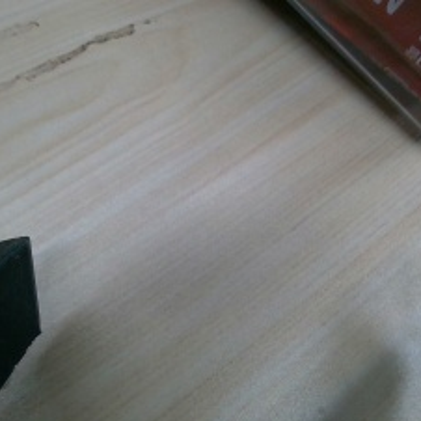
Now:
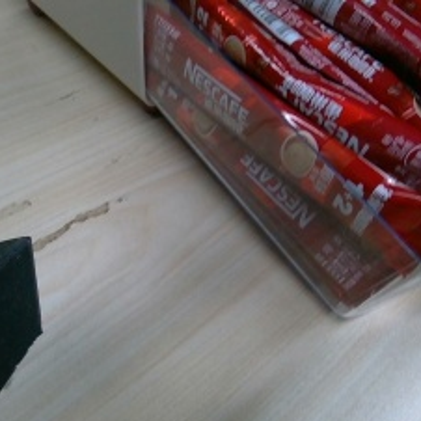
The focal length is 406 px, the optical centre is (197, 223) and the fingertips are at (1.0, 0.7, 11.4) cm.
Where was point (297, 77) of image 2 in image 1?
out of view
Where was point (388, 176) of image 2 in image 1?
out of view
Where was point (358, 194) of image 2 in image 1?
out of view
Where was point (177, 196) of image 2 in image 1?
[219, 18]
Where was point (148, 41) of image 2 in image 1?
out of view
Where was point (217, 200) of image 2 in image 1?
[268, 22]
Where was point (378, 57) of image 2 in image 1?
out of view
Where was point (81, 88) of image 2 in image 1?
out of view
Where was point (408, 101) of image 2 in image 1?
out of view
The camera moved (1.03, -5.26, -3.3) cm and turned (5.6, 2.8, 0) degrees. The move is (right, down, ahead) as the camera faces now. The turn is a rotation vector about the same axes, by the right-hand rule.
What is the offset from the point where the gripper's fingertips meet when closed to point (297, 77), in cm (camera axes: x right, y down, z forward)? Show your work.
Match in image 1: out of view, so can't triangulate
Depth ~ 14.5 cm
Right of the camera = (x - centre x) * depth / focal length = (297 - 197) * 14.5 / 406 = 3.6 cm
Down from the camera = (y - centre y) * depth / focal length = (77 - 223) * 14.5 / 406 = -5.2 cm
From the fingertips = (right, down, depth) - fingertips = (3.6, -5.2, 14.5) - (1.0, 0.7, 11.4) = (2.6, -5.9, 3.1) cm
Would closing now pinch that exact spot? no
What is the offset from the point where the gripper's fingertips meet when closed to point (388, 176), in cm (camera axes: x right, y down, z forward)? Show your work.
Match in image 1: out of view, so can't triangulate
Depth ~ 13.0 cm
Right of the camera = (x - centre x) * depth / focal length = (388 - 197) * 13.0 / 406 = 6.1 cm
Down from the camera = (y - centre y) * depth / focal length = (176 - 223) * 13.0 / 406 = -1.5 cm
From the fingertips = (right, down, depth) - fingertips = (6.1, -1.5, 13.0) - (1.0, 0.7, 11.4) = (5.1, -2.2, 1.6) cm
Would closing now pinch that exact spot? no
